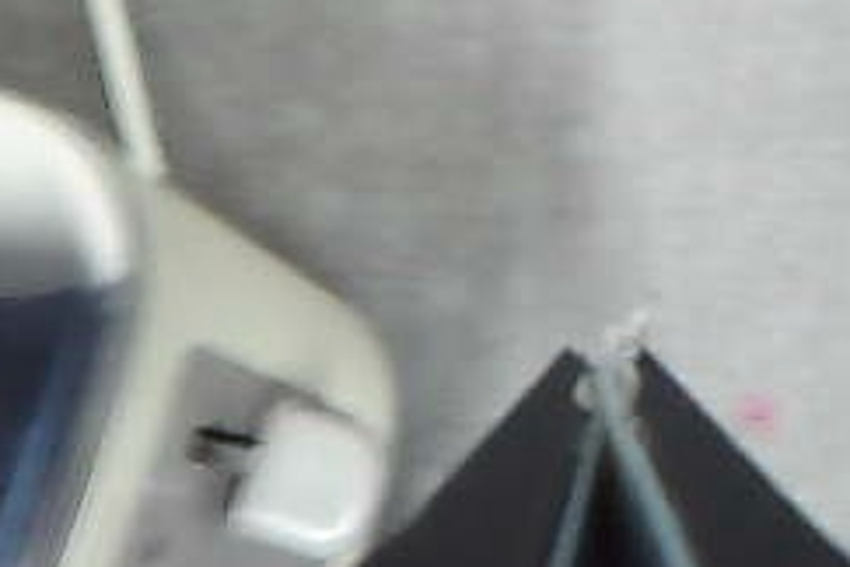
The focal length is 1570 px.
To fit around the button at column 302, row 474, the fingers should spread 2.8cm.
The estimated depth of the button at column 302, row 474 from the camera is 30.2cm.
